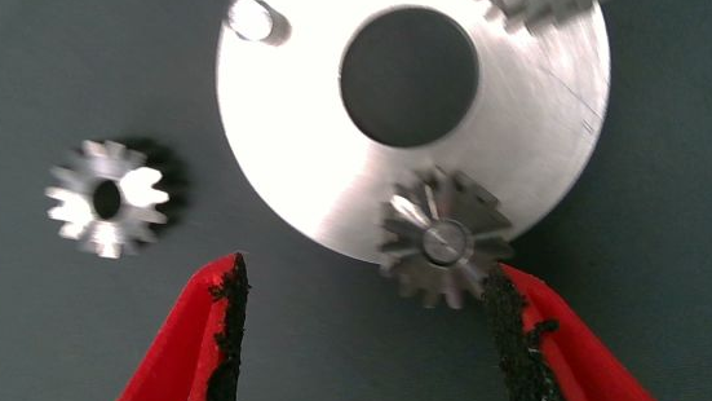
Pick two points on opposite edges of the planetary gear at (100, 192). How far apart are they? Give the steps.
Actual span ≈ 4.1 cm
Edge pixels: (71, 158), (143, 241)
Span in pixels = √((143 − 71)² + (241 − 158)²) = 110 px
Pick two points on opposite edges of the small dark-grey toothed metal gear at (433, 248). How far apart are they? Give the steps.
Actual span ≈ 4.2 cm
Edge pixels: (401, 293), (478, 186)
Span in pixels = √((478 − 401)² + (293 − 186)²) = 132 px
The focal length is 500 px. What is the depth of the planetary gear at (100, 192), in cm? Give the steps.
Depth = focal length × actual span ÷ span in pixels = 500 × 4.1 ÷ 110 = 18.6 cm
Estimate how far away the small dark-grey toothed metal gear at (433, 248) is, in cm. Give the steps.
Depth = focal length × actual span ÷ span in pixels = 500 × 4.2 ÷ 132 = 15.9 cm
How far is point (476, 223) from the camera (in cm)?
15.2
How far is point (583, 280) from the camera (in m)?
0.18
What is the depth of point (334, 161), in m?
0.18
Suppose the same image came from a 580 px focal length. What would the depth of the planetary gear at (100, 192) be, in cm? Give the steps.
Depth = focal length × actual span ÷ span in pixels = 580 × 4.1 ÷ 110 = 21.6 cm
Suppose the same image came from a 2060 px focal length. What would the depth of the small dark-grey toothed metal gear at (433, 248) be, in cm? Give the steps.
Depth = focal length × actual span ÷ span in pixels = 2060 × 4.2 ÷ 132 = 65.5 cm
